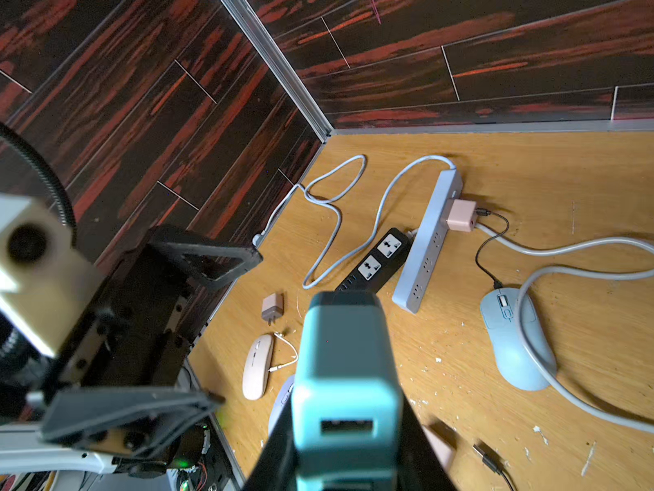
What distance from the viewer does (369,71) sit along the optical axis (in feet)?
1.95

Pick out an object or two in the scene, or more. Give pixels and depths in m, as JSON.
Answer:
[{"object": "light blue wireless mouse", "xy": [511, 335], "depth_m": 0.307}, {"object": "black power strip", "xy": [376, 259], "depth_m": 0.479}, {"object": "teal charger", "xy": [346, 370], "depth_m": 0.067}, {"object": "pale blue power strip", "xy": [431, 242], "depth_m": 0.420}, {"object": "pink charger", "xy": [461, 216], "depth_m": 0.403}]

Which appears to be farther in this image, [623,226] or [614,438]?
[623,226]

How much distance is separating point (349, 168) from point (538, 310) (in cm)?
49.8

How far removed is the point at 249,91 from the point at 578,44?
0.68m

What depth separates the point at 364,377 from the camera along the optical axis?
66 millimetres

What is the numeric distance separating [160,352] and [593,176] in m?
0.54

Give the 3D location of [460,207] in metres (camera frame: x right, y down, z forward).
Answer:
(0.204, -0.054, 0.410)

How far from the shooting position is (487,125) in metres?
0.52

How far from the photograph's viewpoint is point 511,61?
0.41 m

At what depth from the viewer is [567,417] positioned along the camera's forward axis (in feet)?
0.91

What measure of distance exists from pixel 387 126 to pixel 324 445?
29.21 inches

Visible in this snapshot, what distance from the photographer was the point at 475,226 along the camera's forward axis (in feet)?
1.40

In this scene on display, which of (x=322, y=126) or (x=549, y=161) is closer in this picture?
(x=549, y=161)

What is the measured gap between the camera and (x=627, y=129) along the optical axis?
368mm

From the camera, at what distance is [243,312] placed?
0.68 metres

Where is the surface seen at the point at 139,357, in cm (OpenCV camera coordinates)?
(-12.1, 6.7, 18.3)

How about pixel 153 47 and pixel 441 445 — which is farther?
pixel 153 47
